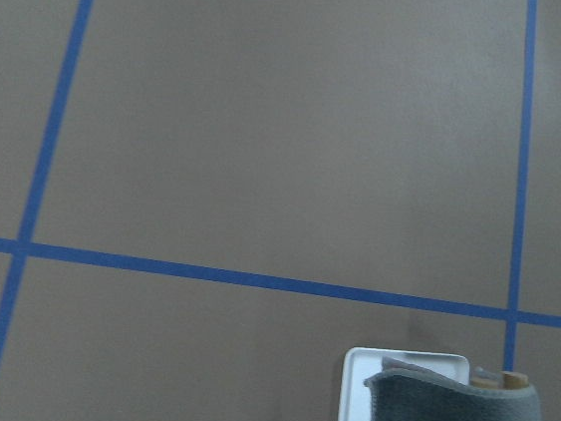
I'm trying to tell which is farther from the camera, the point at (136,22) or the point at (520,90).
the point at (520,90)
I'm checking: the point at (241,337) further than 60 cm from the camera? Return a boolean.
false
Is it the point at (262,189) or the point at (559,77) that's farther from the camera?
the point at (559,77)
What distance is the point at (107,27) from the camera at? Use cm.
around 37.3 cm
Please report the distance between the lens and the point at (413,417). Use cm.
around 26.7 cm
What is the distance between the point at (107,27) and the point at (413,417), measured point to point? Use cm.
around 35.8 cm
